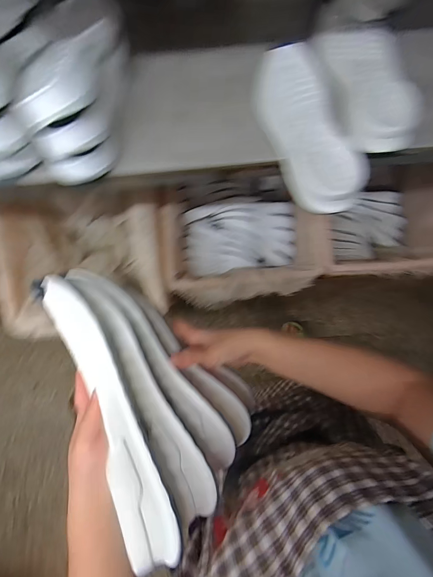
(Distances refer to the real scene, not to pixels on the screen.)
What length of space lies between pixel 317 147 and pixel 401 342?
3.388 ft

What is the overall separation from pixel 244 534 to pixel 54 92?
19.76 inches

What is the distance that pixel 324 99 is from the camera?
18.03 inches

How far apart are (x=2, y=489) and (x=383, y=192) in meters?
2.013

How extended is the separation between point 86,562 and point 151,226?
2.342ft

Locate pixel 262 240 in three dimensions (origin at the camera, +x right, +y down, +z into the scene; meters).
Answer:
(0.162, -0.169, 1.065)

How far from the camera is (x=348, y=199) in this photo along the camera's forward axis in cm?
42.3

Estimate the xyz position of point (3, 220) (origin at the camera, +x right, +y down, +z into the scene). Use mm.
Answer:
(-608, -195, 854)

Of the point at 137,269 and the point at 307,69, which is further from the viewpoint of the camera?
the point at 137,269

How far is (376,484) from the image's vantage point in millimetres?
214

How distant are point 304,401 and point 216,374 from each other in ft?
0.714

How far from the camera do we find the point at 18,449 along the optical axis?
1305 mm

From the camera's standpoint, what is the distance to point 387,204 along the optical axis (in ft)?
3.912

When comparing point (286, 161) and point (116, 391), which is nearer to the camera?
point (116, 391)

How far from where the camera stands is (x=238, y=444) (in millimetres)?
395

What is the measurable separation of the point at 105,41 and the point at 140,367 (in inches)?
16.92

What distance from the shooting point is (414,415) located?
0.311 metres

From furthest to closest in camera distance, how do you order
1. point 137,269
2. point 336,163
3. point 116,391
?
point 137,269
point 336,163
point 116,391

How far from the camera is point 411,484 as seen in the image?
21.3 centimetres

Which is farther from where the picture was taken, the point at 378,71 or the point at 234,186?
the point at 234,186

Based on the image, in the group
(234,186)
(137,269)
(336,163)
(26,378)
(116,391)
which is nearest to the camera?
(116,391)

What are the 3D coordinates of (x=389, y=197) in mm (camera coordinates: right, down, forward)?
(694, -366, 1200)

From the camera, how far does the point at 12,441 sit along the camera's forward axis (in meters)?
1.307
